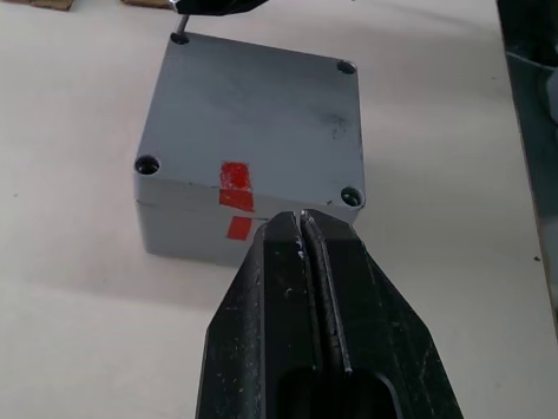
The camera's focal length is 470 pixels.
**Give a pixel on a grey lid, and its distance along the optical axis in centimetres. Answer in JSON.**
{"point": [251, 113], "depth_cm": 16.5}

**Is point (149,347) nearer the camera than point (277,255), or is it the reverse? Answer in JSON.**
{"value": "point (277,255)"}

